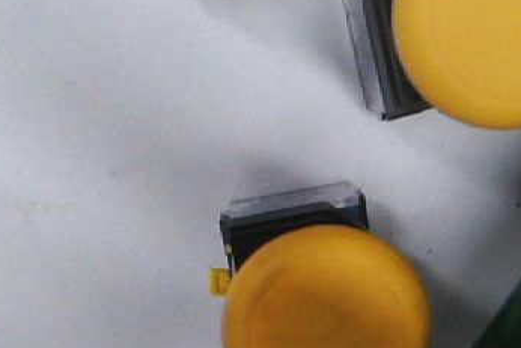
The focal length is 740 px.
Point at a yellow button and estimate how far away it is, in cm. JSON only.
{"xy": [326, 312], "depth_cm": 13.1}
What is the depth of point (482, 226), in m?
0.21
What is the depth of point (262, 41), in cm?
19.3
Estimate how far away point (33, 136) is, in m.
0.19
